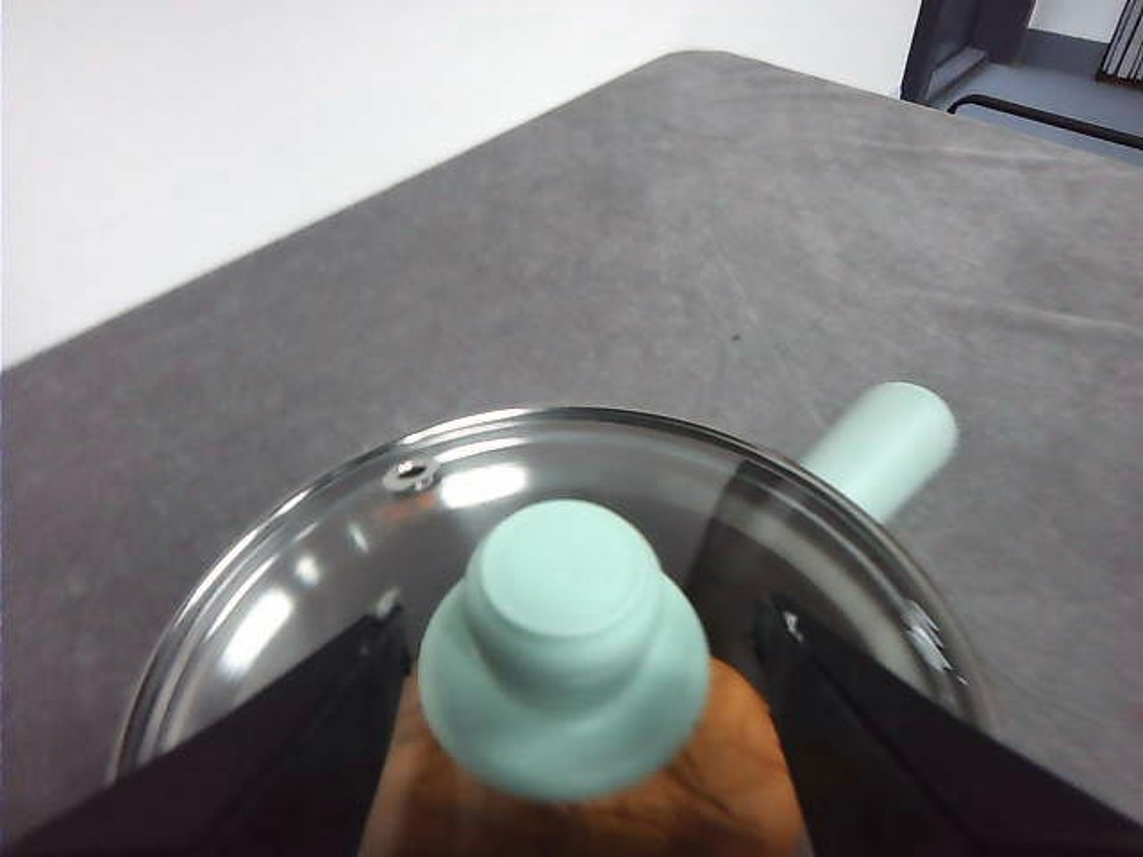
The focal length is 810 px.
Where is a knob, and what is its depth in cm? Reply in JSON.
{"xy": [563, 647], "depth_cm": 11.6}
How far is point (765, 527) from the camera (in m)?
0.201
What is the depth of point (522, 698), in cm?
12.5
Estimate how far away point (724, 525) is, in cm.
20.4
